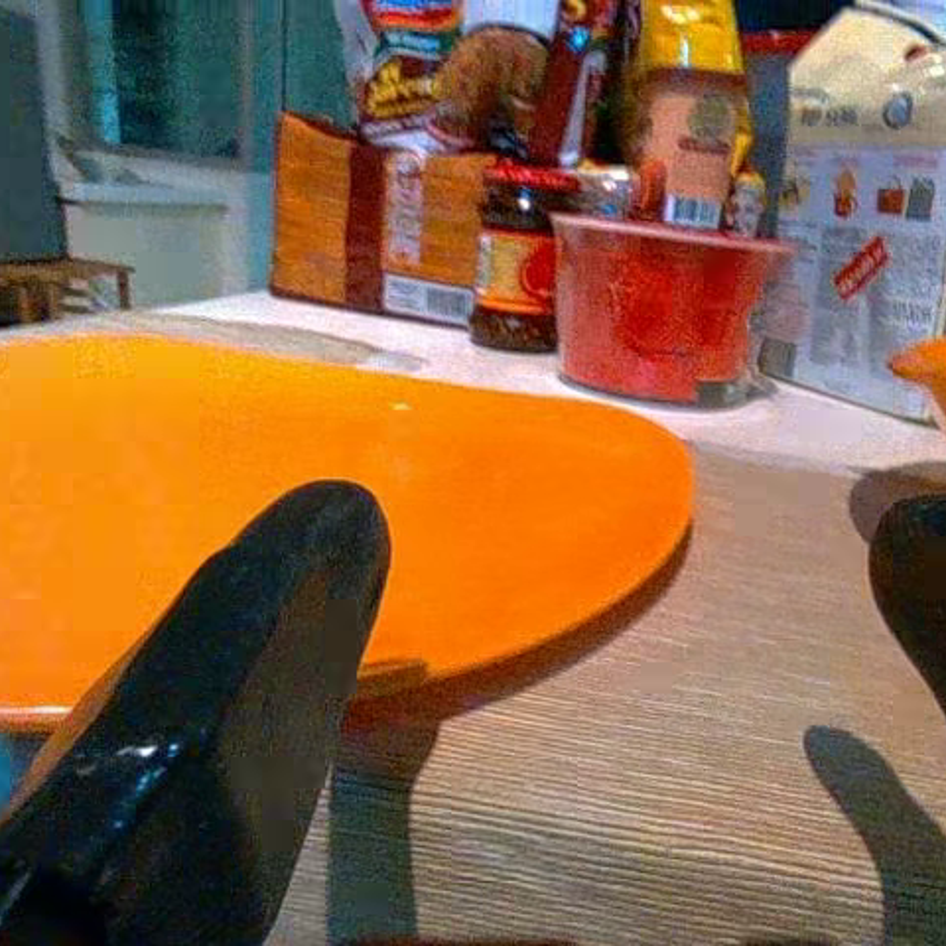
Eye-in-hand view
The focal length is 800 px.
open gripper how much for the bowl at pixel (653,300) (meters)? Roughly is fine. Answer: Around 0.10 m across.
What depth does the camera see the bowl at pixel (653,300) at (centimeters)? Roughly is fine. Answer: It's 37 cm away.
